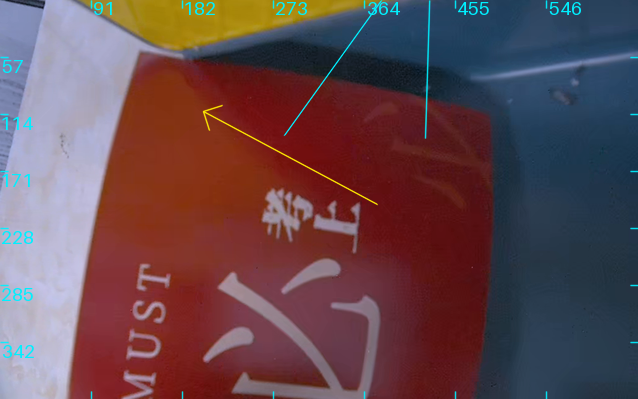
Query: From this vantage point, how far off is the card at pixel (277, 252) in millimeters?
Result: 82 millimetres
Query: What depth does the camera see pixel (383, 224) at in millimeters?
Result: 89 millimetres
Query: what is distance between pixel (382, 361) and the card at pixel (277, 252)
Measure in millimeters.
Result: 31 millimetres
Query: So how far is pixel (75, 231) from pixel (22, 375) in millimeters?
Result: 131 millimetres
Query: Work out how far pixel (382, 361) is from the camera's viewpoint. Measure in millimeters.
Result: 85 millimetres
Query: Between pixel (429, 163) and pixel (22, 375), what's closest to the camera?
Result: pixel (429, 163)
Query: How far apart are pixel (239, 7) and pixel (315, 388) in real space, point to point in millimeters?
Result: 69 millimetres
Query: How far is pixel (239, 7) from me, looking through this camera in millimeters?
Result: 78 millimetres
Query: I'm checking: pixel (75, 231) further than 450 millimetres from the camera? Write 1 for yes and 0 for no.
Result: 0
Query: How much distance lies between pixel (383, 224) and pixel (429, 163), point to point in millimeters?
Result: 17 millimetres
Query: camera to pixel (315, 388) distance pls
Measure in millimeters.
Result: 82 millimetres
